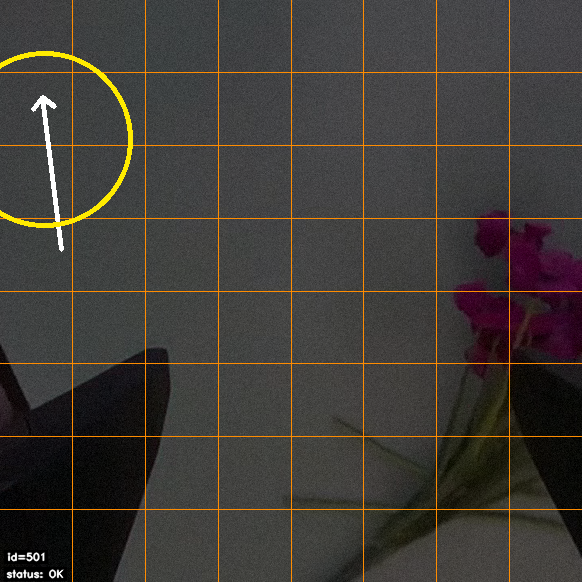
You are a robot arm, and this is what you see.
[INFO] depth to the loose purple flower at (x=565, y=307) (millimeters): 229
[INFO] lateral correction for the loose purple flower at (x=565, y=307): right
